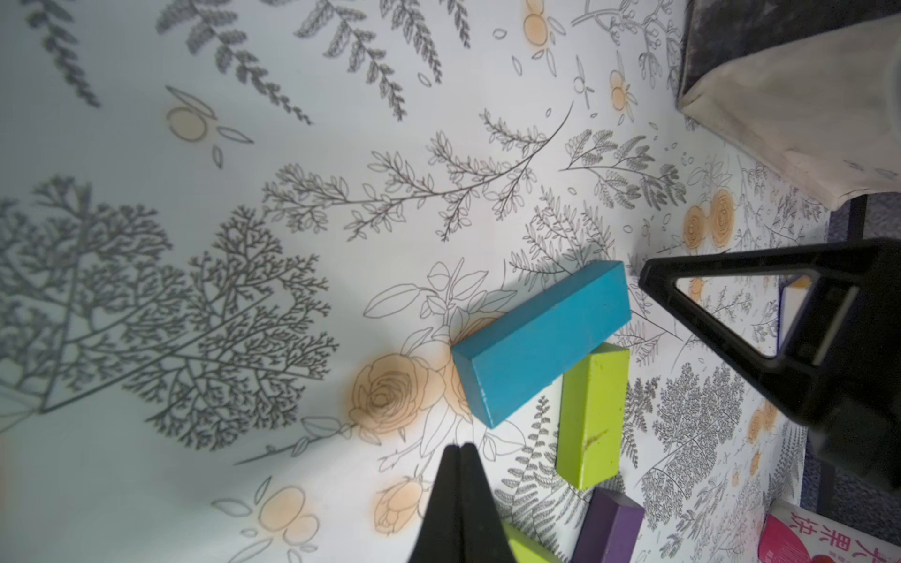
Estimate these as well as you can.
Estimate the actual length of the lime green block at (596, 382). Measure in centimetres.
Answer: 6.2 cm.
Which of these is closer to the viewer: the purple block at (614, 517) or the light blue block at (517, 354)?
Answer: The light blue block.
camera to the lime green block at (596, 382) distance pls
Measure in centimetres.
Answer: 14.2 cm.
